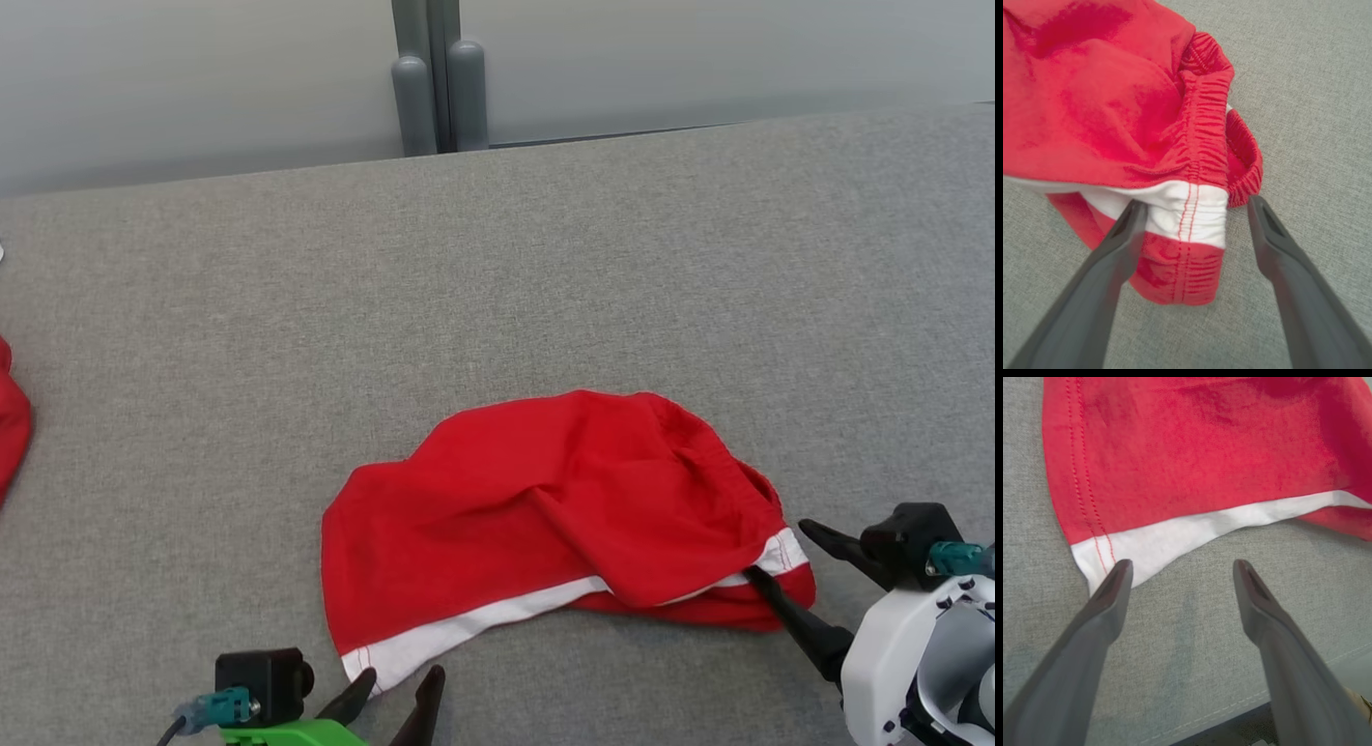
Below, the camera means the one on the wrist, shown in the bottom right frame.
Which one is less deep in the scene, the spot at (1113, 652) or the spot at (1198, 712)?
The spot at (1113, 652)

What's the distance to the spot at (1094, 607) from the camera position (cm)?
Approximately 7.8 centimetres

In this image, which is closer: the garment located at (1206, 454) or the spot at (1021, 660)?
The spot at (1021, 660)

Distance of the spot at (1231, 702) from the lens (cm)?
Approximately 15.1 centimetres

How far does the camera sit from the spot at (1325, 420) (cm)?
Approximately 13.5 centimetres

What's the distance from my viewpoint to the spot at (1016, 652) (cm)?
Approximately 10.0 centimetres

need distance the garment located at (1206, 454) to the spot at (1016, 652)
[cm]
Approximately 12.4 centimetres

